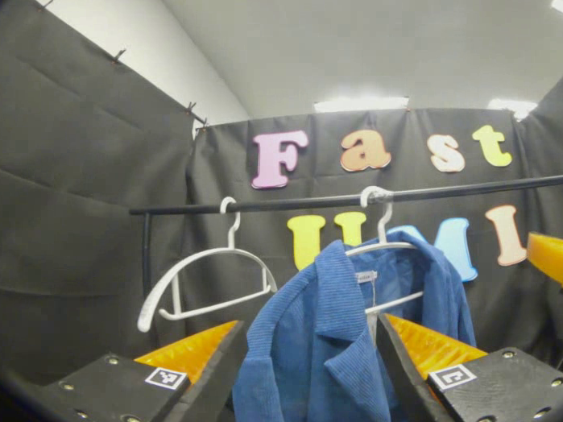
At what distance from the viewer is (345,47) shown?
1713 mm

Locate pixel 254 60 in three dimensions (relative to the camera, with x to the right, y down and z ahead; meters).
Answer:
(-0.290, -1.561, 2.000)

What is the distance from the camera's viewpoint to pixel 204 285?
3.465 feet

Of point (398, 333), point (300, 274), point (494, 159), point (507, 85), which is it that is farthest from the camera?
point (507, 85)

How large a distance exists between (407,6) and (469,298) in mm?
2142

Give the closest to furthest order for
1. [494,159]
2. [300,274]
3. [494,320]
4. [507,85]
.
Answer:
[300,274]
[494,320]
[494,159]
[507,85]

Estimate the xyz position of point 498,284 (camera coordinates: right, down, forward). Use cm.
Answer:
(85.1, 37.3, 71.9)

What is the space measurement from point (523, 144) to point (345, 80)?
1824 millimetres

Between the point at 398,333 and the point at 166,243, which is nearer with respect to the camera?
the point at 398,333

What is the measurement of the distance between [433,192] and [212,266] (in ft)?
3.162

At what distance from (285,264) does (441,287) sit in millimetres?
771

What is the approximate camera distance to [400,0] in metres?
1.083

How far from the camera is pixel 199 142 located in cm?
135.4

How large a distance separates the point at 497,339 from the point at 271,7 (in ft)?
8.819

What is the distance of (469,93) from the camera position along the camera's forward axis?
1852mm

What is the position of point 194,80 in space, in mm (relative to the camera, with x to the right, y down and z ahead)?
(-716, -1122, 1692)

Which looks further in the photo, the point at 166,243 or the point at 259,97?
the point at 259,97

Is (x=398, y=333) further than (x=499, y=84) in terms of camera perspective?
No

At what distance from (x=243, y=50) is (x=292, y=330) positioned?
2.411 metres

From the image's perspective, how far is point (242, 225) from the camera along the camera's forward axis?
3.760 feet

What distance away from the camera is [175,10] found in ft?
4.364

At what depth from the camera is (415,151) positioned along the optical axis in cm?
105.5

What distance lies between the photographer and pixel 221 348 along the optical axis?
118 millimetres
